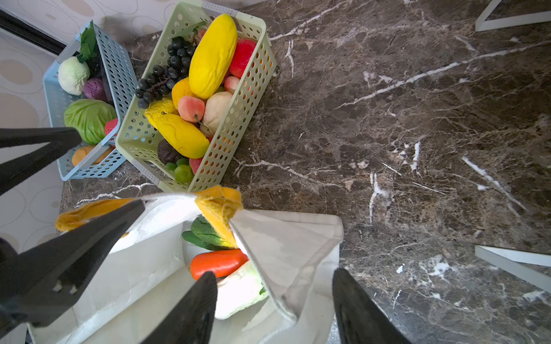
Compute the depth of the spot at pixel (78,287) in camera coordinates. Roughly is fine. I'd say 14 cm.
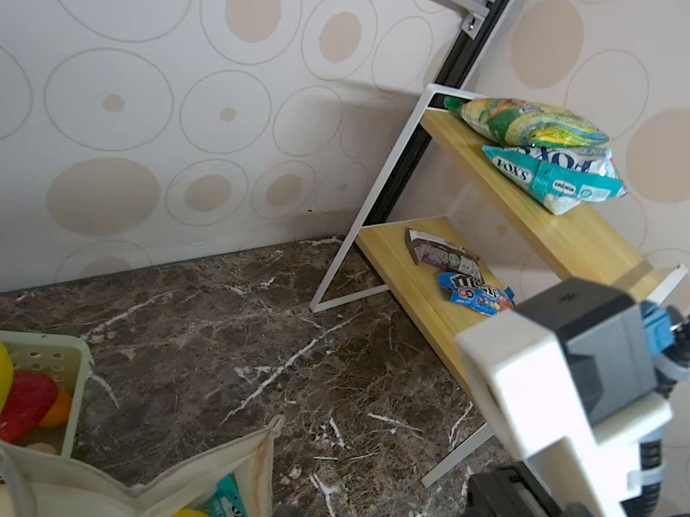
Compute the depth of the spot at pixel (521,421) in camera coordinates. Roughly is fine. I'd say 9 cm.
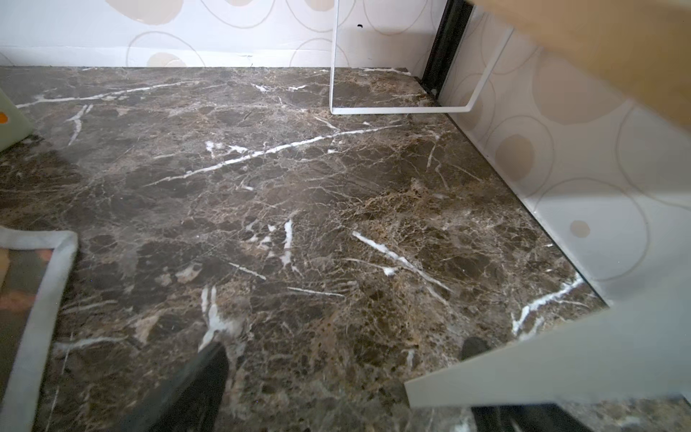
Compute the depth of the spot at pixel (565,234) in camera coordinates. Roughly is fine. I'd say 26 cm.
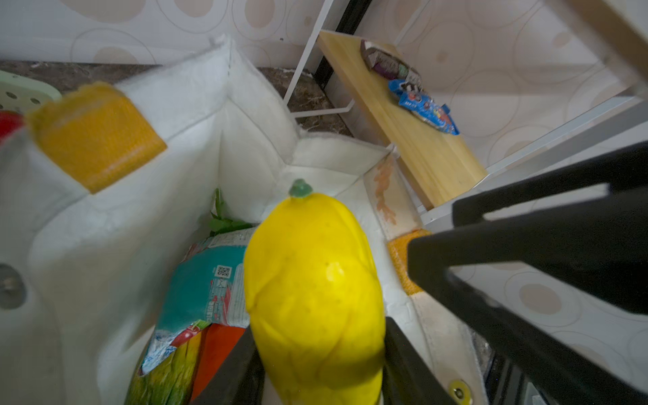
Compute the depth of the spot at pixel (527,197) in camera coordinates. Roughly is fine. I'd say 11 cm.
